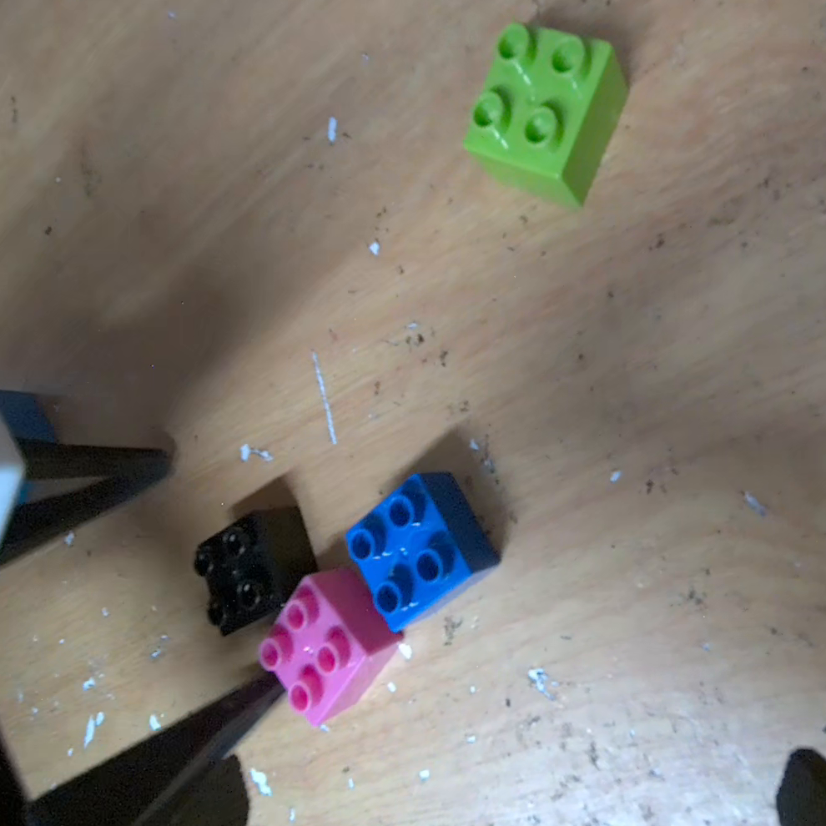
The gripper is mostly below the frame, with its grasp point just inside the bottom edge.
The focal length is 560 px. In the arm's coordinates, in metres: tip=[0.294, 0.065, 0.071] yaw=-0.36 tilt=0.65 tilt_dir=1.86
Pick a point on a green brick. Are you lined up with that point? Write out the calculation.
Green brick: pixel (545, 108)
Spot straight below the gripper: (598, 675)
Error right in the image ≈ -0.006 m
Error up in the image ≈ 0.135 m
Image right, in the arm's axes = (cos(yaw), sin(yaw)) = (cos(-0.36), sin(-0.36)) = (0.936, -0.352)
Image up, in the arm's axes = (-sin(yaw), cos(yaw)) = (0.352, 0.936)
Move = error right × image right + error up × image up = -0.006 × (0.936, -0.352) + 0.135 × (0.352, 0.936) = (0.042, 0.128) m
Goal = tip + move = (0.294, 0.065) + (0.042, 0.128) = (0.336, 0.193) m
Distance to move = √(0.042² + 0.128²) = 0.135 m
Lined up (within 0.02 m)? 0.135 ≥ 0.02, so no
